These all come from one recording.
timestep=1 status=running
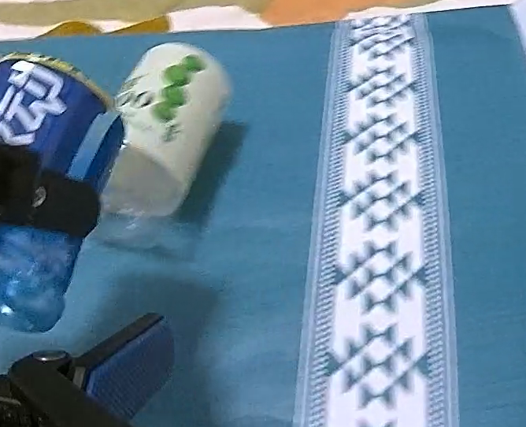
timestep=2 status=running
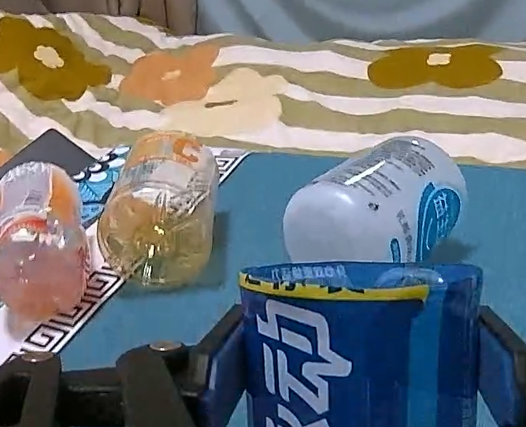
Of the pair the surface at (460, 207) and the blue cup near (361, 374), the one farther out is the surface at (460, 207).
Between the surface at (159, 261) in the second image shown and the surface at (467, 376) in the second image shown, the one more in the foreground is the surface at (467, 376) in the second image shown.
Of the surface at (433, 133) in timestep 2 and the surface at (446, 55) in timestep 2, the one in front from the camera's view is the surface at (433, 133) in timestep 2.
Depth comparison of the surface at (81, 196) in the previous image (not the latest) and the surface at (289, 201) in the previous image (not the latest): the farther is the surface at (289, 201) in the previous image (not the latest).
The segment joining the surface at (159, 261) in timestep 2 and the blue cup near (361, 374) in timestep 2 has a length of 0.206 m.
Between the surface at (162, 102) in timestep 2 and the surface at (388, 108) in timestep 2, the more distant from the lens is the surface at (162, 102) in timestep 2.
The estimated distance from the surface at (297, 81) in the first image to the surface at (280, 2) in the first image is 0.452 m.
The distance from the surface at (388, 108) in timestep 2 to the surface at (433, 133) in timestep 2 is 0.124 m.
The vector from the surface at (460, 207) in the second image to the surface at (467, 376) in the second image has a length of 0.177 m.
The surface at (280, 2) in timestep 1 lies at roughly 0.796 m from the camera.
